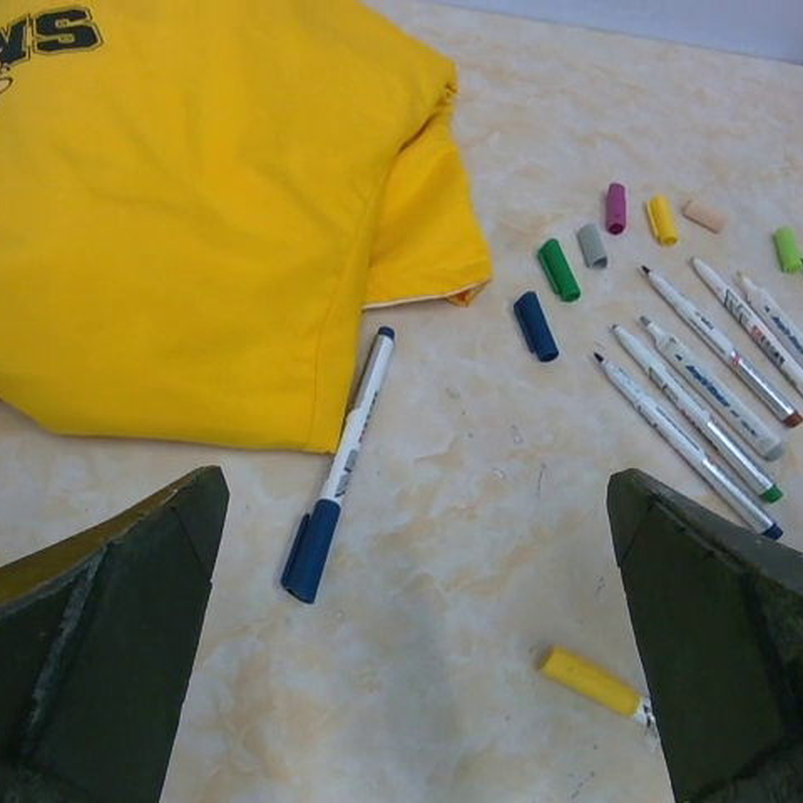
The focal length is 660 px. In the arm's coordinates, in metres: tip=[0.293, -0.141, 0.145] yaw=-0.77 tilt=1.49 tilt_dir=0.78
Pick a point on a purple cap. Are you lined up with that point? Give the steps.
Purple cap: pixel (616, 193)
Where the gripper would land if it went straight down: (328, 639)
Error right in the picture ≈ 0.170 m
Error up in the picture ≈ 0.311 m
Picture right, in the arm's axes = (cos(yaw), sin(yaw)) = (cos(-0.77), sin(-0.77)) = (0.718, -0.696)
Picture up, in the arm's axes = (-sin(yaw), cos(yaw)) = (0.696, 0.718)
Move = error right × picture right + error up × picture up = 0.170 × (0.718, -0.696) + 0.311 × (0.696, 0.718) = (0.339, 0.105) m
Goal = tip + move = (0.293, -0.141) + (0.339, 0.105) = (0.632, -0.036) m
Distance to move = √(0.339² + 0.105²) = 0.355 m
Lined up (within 0.02 m)? 0.355 ≥ 0.02, so no
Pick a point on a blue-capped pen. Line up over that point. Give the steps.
Blue-capped pen: pixel (300, 577)
Where the gripper would land if it went straight down: (328, 639)
Error right in the picture ≈ -0.015 m
Error up in the picture ≈ 0.019 m
Picture right, in the arm's axes = (cos(yaw), sin(yaw)) = (cos(-0.77), sin(-0.77)) = (0.718, -0.696)
Picture up, in the arm's axes = (-sin(yaw), cos(yaw)) = (0.696, 0.718)
Move = error right × picture right + error up × picture up = -0.015 × (0.718, -0.696) + 0.019 × (0.696, 0.718) = (0.002, 0.024) m
Goal = tip + move = (0.293, -0.141) + (0.002, 0.024) = (0.295, -0.117) m
Distance to move = √(0.002² + 0.024²) = 0.024 m
Lined up before the move (within 0.02 m)? 0.024 ≥ 0.02, so no
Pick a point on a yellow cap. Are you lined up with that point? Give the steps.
Yellow cap: pixel (564, 668)
Where the gripper would land if it went straight down: (328, 639)
Error right in the picture ≈ 0.096 m
Error up in the picture ≈ -0.004 m
Picture right, in the arm's axes = (cos(yaw), sin(yaw)) = (cos(-0.77), sin(-0.77)) = (0.718, -0.696)
Picture up, in the arm's axes = (-sin(yaw), cos(yaw)) = (0.696, 0.718)
Move = error right × picture right + error up × picture up = 0.096 × (0.718, -0.696) + (-0.004) × (0.696, 0.718) = (0.066, -0.070) m
Goal = tip + move = (0.293, -0.141) + (0.066, -0.070) = (0.359, -0.211) m
Distance to move = √(0.066² + (-0.070)²) = 0.096 m
Lined up (within 0.02 m)? 0.096 ≥ 0.02, so no
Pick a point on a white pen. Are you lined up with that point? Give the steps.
White pen: pixel (768, 393)
Where the gripper would land if it went straight down: (328, 639)
Error right in the picture ≈ 0.251 m
Error up in the picture ≈ 0.163 m
Picture right, in the arm's axes = (cos(yaw), sin(yaw)) = (cos(-0.77), sin(-0.77)) = (0.718, -0.696)
Picture up, in the arm's axes = (-sin(yaw), cos(yaw)) = (0.696, 0.718)
Move = error right × picture right + error up × picture up = 0.251 × (0.718, -0.696) + 0.163 × (0.696, 0.718) = (0.294, -0.058) m
Goal = tip + move = (0.293, -0.141) + (0.294, -0.058) = (0.587, -0.199) m
Distance to move = √(0.294² + (-0.058)²) = 0.300 m
Lined up (within 0.02 m)? 0.300 ≥ 0.02, so no
